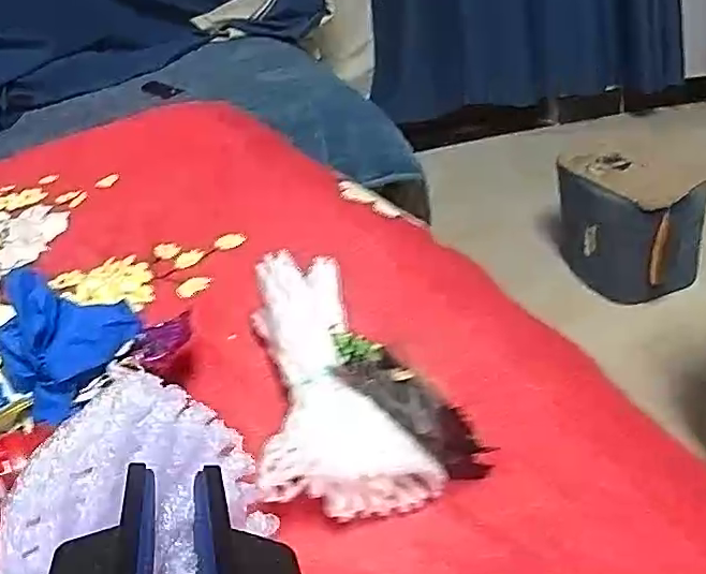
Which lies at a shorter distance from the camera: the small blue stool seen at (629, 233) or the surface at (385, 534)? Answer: The surface at (385, 534)
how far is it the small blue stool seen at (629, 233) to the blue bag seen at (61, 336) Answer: About 1125 mm
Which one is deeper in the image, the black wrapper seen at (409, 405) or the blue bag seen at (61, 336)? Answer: The blue bag
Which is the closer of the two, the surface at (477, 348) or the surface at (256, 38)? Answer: The surface at (477, 348)
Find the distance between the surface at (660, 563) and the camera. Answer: About 193 mm
